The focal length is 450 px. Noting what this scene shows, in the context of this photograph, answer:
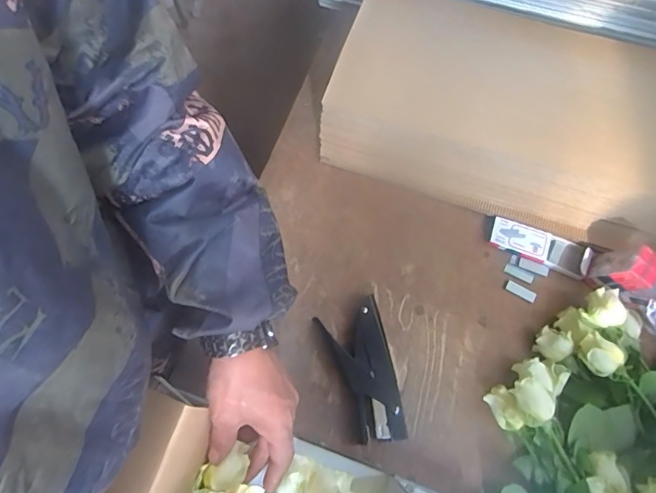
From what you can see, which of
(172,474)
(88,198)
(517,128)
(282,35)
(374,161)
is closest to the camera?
(88,198)

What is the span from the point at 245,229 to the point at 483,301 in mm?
310

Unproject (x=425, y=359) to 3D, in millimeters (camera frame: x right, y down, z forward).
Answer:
(111, 128, 510)

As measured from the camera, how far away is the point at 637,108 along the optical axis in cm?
51.5

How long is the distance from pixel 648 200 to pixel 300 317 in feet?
1.323

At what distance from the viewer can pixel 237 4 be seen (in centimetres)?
170.2

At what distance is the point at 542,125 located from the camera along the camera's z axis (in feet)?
1.674

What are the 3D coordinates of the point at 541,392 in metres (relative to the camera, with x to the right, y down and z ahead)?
(0.215, 0.146, 0.453)

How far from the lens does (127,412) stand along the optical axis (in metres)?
0.279

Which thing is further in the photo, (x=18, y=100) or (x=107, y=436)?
(x=107, y=436)

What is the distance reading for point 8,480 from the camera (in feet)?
0.647

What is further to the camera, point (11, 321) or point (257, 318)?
point (257, 318)

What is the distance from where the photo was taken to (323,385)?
50.0cm

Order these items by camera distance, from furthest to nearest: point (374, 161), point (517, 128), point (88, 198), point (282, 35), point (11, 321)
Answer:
point (282, 35) > point (374, 161) > point (517, 128) > point (88, 198) > point (11, 321)

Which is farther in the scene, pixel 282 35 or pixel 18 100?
pixel 282 35

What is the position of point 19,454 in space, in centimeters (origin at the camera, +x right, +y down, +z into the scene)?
(-14.0, 9.4, 20.4)

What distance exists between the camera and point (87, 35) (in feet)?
0.833

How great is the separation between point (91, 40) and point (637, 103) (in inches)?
21.99

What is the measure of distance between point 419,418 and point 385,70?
40.1cm

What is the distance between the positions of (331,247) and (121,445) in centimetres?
33.4

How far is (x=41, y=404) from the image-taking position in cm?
21.8

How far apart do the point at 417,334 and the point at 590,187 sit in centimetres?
25.3

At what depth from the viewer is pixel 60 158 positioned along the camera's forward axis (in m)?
0.230
